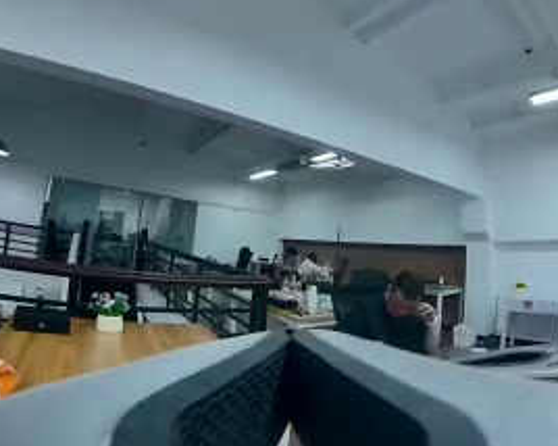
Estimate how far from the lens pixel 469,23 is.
8.2 feet
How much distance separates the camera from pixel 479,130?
13.6 feet
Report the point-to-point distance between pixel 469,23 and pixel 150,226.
21.9 feet
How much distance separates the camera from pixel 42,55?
4.9 feet
